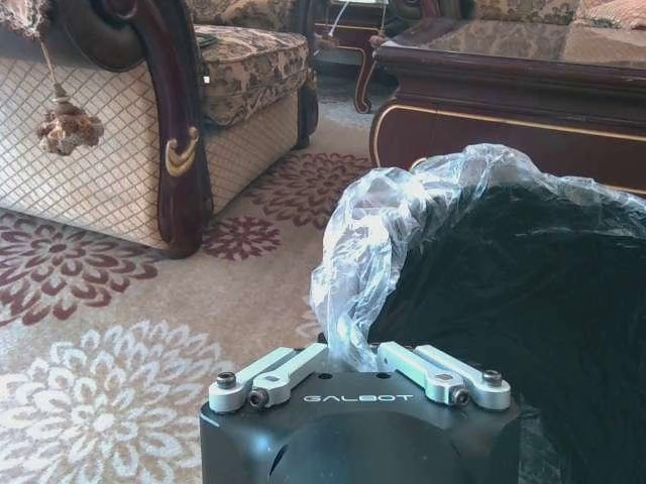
Please determine whether point <184, 310> is closer to the camera than point <595, 124>.
no
camera to point <410, 65> distance pls
It's roughly 27.6 inches from the lens.
At what distance from the camera does point <299, 155> appear?
About 64.2 inches from the camera.
Am I right that point <245, 349> is closer to the camera than point <576, 77>, or not?
no
